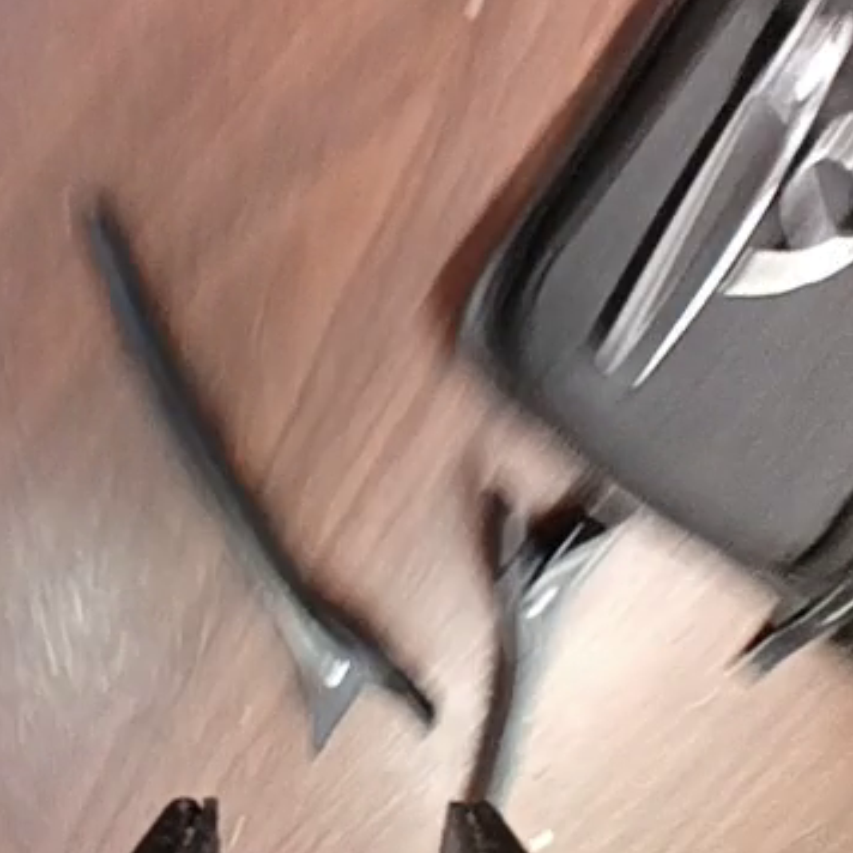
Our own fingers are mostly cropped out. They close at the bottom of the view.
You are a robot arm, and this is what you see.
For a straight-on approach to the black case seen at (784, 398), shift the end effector 8.7cm right and 3.4cm up.
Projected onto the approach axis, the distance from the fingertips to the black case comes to 6.5cm.
